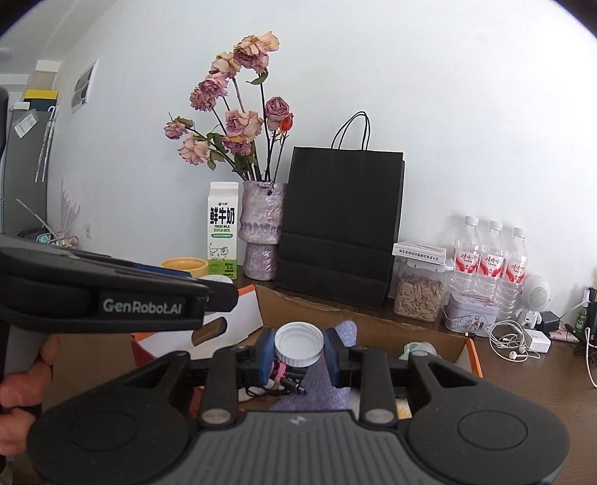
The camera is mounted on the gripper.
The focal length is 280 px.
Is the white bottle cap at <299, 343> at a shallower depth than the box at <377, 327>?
Yep.

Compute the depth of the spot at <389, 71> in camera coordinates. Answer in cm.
53.4cm.

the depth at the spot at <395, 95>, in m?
0.546m.

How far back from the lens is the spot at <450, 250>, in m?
0.574m.

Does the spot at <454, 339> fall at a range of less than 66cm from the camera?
Yep.

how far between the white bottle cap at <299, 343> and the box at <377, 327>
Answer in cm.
23.5cm.

